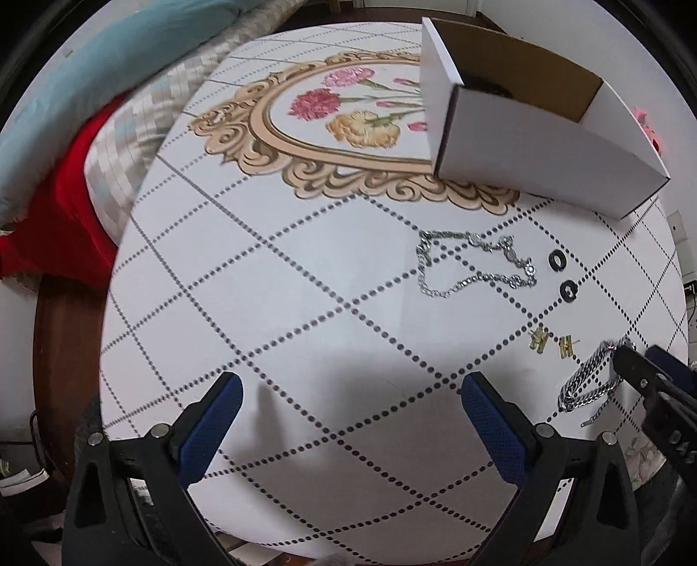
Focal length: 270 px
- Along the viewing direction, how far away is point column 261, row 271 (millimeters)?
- 146 mm
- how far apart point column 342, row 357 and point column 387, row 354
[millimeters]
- 23 mm
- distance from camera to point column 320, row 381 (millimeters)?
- 129 mm
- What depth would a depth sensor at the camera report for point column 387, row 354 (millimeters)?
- 129 mm
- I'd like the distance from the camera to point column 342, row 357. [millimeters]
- 131 mm
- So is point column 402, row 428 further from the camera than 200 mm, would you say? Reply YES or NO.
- NO
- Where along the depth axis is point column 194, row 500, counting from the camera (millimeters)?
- 115 mm
